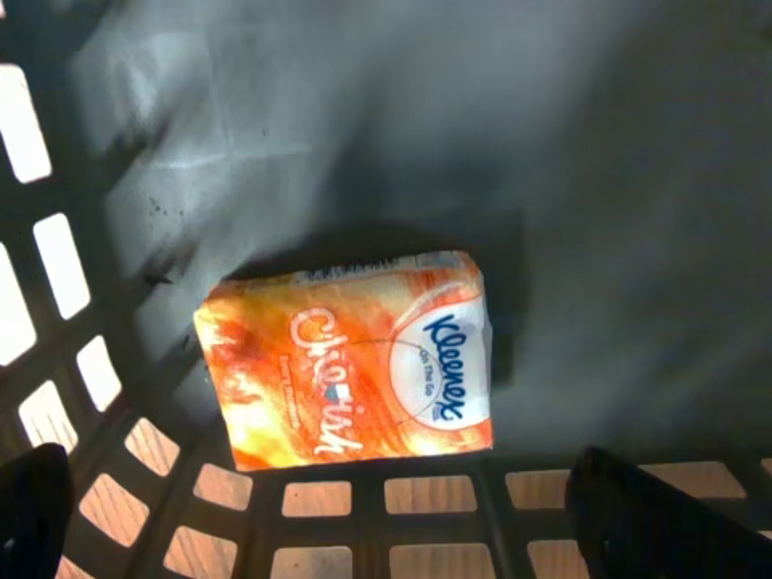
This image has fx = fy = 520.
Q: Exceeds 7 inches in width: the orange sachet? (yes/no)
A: No
